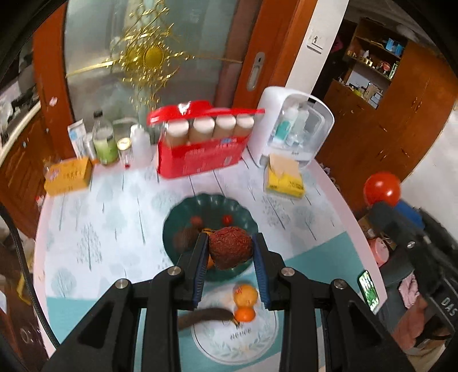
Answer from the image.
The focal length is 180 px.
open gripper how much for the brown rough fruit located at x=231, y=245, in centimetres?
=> about 2.9 cm
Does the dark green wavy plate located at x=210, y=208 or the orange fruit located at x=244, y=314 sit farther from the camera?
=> the dark green wavy plate
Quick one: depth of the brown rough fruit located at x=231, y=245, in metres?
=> about 0.107 m
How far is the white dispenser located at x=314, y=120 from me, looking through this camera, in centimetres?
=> about 54.2 cm
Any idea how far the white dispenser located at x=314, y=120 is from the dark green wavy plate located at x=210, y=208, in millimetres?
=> about 473 mm
